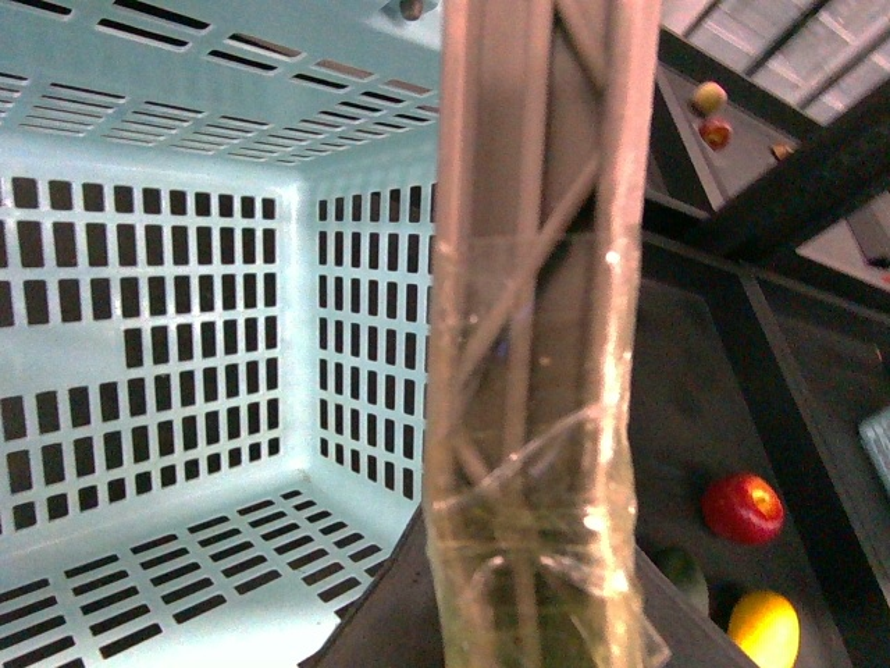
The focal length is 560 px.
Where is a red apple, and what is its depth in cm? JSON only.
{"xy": [743, 508], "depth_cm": 65.4}
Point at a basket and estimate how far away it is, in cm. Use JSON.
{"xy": [217, 173], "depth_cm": 31.2}
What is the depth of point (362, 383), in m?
0.345
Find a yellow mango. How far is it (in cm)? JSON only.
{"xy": [765, 625], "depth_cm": 60.0}
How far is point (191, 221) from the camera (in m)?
0.313
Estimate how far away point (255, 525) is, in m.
0.333
